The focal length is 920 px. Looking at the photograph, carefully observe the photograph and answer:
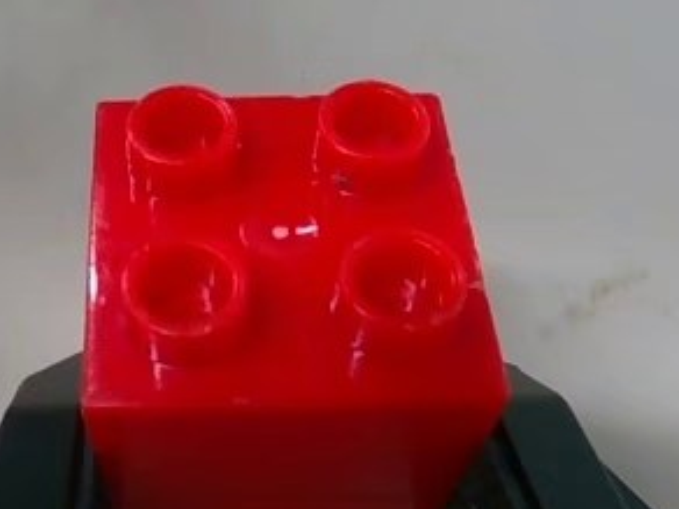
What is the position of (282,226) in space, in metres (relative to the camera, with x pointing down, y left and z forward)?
(-0.002, 0.005, 0.077)

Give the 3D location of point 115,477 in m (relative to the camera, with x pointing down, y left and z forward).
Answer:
(0.019, 0.019, 0.076)

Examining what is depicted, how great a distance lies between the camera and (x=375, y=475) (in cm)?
7.9

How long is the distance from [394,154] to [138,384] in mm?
29

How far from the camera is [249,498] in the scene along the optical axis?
0.264 ft

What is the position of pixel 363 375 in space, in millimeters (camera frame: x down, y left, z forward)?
(9, -2, 71)

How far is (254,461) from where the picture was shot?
0.248 feet

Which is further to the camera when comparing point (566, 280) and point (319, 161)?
point (566, 280)

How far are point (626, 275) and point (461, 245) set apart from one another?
53mm

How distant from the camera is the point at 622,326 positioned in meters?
0.121

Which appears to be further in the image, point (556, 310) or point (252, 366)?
point (556, 310)

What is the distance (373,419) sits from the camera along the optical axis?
7.1cm

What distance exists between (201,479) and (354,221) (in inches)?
1.01

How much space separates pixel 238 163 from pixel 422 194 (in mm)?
16

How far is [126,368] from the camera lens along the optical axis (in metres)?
0.069

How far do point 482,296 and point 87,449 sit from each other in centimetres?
3.4

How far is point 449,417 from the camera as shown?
0.237ft

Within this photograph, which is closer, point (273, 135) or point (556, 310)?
point (273, 135)

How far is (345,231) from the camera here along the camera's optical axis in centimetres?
7.8

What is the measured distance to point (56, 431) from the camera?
70 mm

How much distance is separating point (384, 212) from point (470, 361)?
1.5 centimetres
